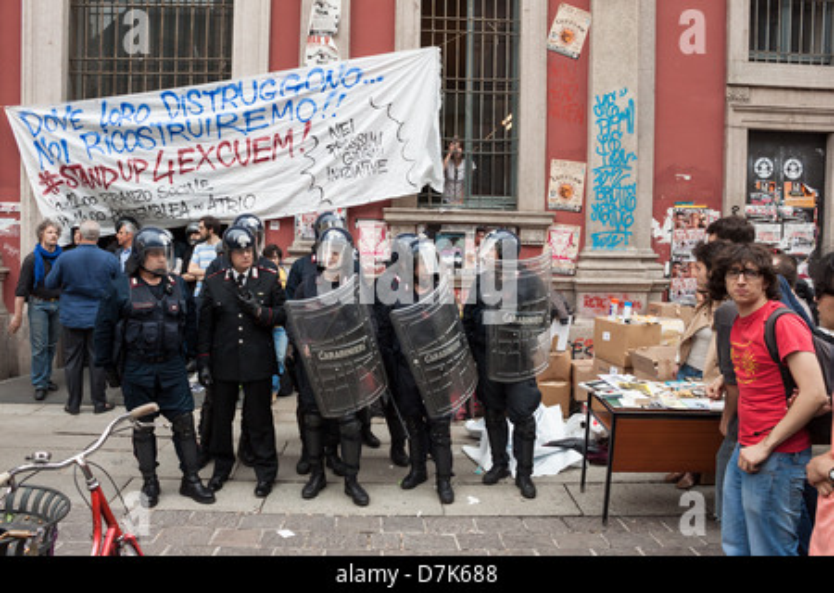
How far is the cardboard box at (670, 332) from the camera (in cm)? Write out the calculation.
Opposite edges: (671, 317), (671, 344)
True size ≈ 28.6 cm
Size in the image = 344 - 317 = 27 px
Focal length ≈ 670 px
Depth = focal length × true size / size in the image = 670 × 28.6 / 27 = 709.7 cm
